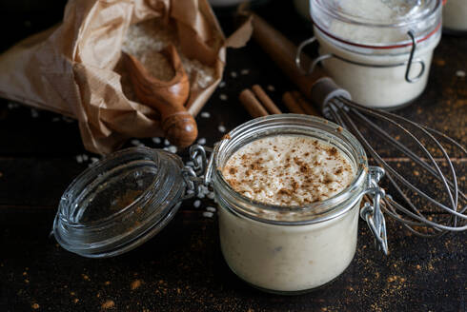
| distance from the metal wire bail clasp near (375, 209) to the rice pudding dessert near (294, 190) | 0.049 m. |
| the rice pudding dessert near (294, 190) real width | 0.082 m. |
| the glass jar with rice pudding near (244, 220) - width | 0.084 m. |
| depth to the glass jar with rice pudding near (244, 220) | 0.481 m. |
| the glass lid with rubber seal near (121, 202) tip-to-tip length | 0.092 m. |
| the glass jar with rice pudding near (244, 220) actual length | 0.196 m. |
